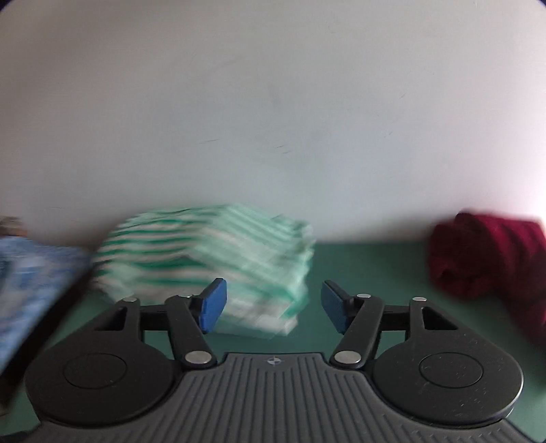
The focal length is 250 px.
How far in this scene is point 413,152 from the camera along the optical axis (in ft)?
1.14

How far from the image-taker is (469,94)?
28.3 centimetres

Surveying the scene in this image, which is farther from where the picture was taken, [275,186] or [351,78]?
[275,186]

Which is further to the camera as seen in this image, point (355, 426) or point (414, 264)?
point (414, 264)

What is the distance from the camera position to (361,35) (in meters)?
0.27

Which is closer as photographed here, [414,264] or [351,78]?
[351,78]

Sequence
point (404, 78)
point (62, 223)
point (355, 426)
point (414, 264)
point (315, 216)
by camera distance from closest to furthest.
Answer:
1. point (355, 426)
2. point (404, 78)
3. point (414, 264)
4. point (315, 216)
5. point (62, 223)

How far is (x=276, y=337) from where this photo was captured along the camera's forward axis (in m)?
0.26

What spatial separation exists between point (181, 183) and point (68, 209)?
361 mm

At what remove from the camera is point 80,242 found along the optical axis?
1.676 ft

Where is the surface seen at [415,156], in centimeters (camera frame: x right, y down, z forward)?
(22.3, -10.7, 35.0)

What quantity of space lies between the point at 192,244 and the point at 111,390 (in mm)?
235

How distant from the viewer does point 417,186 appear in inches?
14.72

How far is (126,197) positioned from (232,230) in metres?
0.29

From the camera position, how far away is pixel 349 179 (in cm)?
38.2

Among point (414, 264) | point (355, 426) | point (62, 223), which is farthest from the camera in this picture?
point (62, 223)

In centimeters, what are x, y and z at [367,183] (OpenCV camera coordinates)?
(14.5, -6.3, 38.2)

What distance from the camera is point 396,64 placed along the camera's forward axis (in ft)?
0.94

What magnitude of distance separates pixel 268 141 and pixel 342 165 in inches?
4.67

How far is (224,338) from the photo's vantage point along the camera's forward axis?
0.26 m

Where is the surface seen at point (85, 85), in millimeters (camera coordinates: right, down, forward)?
(-368, -266, 326)

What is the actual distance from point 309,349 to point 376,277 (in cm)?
15.2

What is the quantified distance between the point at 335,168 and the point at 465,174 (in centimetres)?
24.7
